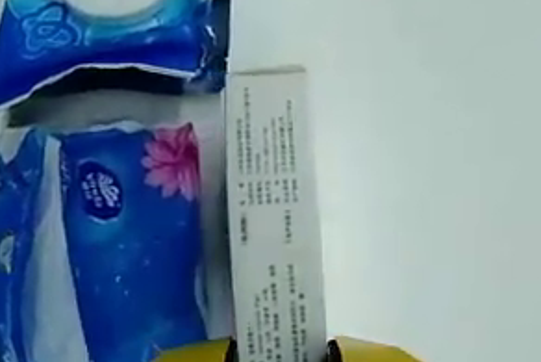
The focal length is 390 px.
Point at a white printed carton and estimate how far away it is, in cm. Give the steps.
Position in the image: (276, 251)
Edge pixels: (230, 254), (320, 248)
Size in pixels = √((320 - 230)² + (254 - 248)²) = 90 px
Real size ≈ 2.8 cm
Depth = focal length · real size / size in pixels = 390 · 2.8 / 90 = 12.1 cm
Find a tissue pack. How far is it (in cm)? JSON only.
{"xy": [106, 260], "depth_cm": 11.3}
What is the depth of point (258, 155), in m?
0.122
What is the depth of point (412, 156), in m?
0.195
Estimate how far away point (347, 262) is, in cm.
18.0
